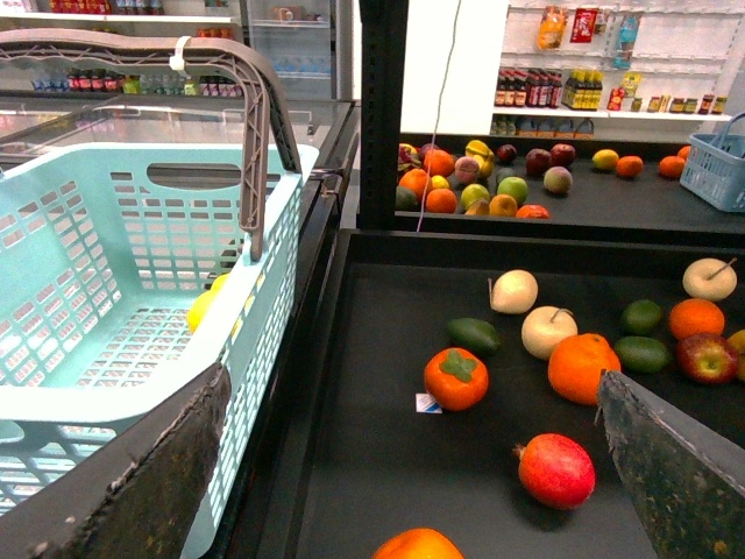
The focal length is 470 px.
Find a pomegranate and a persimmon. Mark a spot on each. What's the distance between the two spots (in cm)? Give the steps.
Pomegranate: at (554, 471), depth ≈ 48.9 cm
Persimmon: at (455, 379), depth ≈ 61.6 cm
Difference across the image ≈ 11.0 cm
Depth difference = 61.6 - 48.9 = 12.7 cm
Straight-line distance = √(difference across the image² + depth difference²) = √(11.0² + 12.7²) = 16.8 cm
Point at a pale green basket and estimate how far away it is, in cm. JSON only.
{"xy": [118, 232], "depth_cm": 52.5}
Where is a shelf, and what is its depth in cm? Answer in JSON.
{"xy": [374, 313], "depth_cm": 83.2}
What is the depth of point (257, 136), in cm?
27.7
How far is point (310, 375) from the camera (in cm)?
58.1
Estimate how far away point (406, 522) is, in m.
0.504
